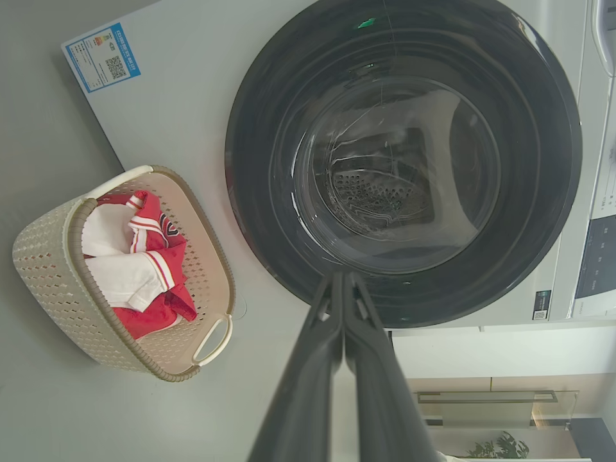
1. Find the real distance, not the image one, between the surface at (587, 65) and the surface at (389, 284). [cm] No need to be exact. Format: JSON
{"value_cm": 31}
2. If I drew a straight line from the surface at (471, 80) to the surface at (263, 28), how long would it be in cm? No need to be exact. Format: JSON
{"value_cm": 21}
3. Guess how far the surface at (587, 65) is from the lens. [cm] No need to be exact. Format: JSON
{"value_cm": 24}
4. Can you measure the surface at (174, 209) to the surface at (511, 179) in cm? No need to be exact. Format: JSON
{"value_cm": 43}
